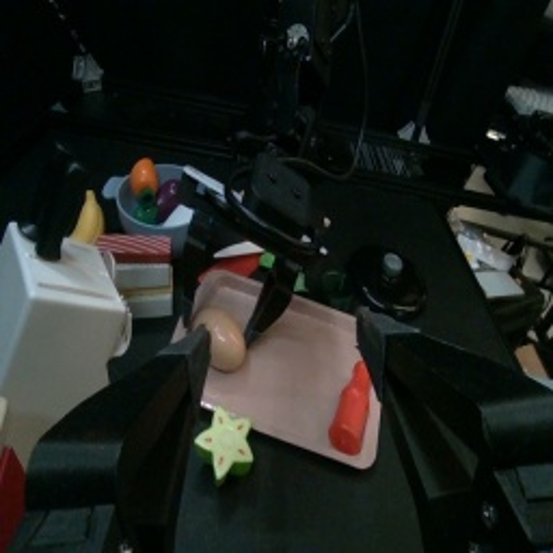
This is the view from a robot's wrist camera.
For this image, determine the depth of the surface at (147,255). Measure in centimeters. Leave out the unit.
34.4
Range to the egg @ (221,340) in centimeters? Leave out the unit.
33.4
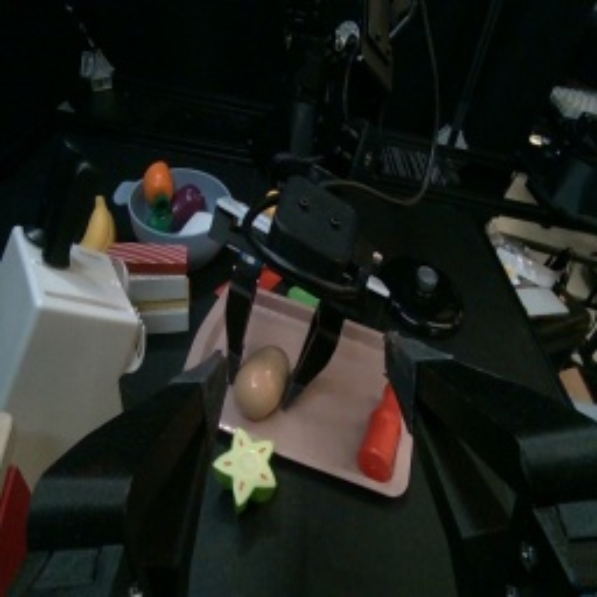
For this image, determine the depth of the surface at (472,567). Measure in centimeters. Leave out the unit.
9.8
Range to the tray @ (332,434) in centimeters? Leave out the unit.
33.8
